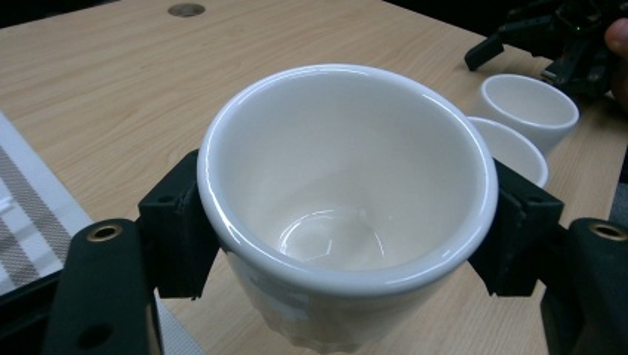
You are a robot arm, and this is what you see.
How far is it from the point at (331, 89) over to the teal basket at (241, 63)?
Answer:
There isn't a teal basket in this view.
Depth reading at the white cup at (344, 200)?
Answer:
About 0.129m
Need the closer of the point at (511, 293) and the point at (243, 15) to the camera.
Answer:
The point at (511, 293)
From the viewpoint of this shot, is the point at (517, 175) under 0.2m away? (Y/N)
Answer:
Y
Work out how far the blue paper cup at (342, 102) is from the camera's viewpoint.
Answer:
The camera can't see the blue paper cup from here.
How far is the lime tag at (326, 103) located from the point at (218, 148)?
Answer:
I can't tell, because I don't see any lime tag.
